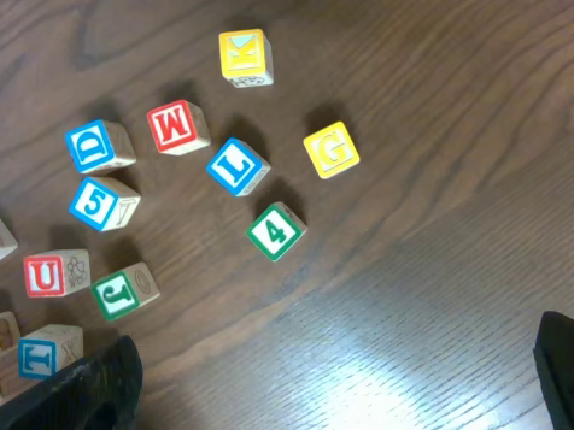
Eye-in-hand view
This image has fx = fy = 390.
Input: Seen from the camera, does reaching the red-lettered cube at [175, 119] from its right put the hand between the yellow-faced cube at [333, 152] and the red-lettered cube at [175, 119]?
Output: yes
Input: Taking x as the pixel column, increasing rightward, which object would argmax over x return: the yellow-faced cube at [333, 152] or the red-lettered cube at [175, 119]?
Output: the yellow-faced cube
